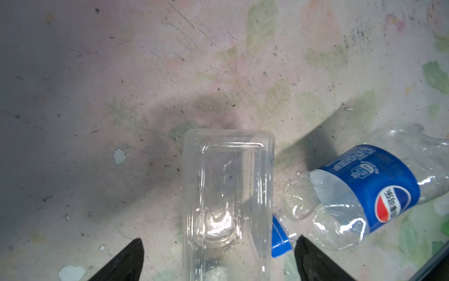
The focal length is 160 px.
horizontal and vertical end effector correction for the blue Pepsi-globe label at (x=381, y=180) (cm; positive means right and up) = +11.4, +2.1
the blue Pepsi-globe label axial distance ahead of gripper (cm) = 2.7
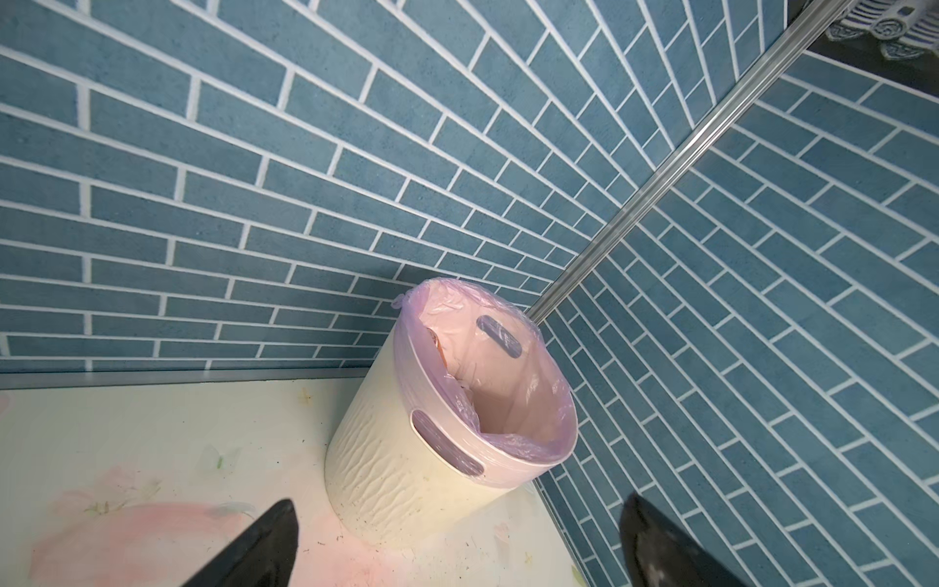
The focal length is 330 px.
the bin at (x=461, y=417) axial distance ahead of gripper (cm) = 16.7
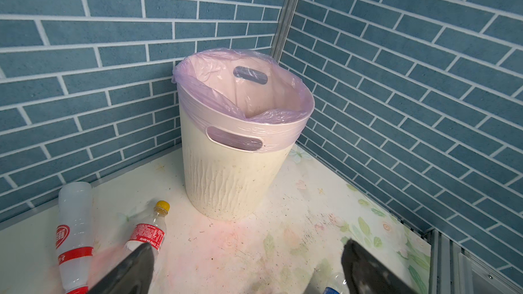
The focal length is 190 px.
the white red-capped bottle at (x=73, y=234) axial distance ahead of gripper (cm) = 17.3
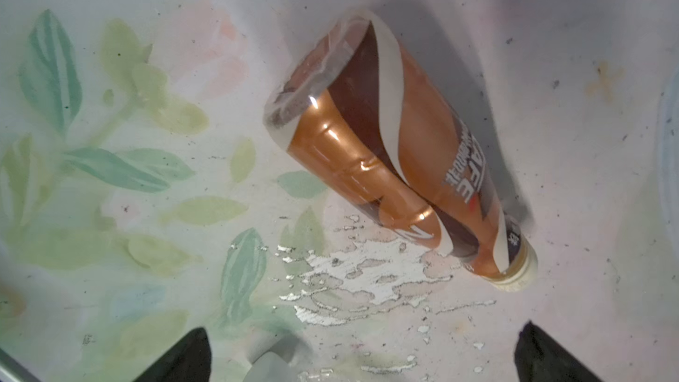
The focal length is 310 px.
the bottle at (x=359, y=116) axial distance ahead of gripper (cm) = 3.3
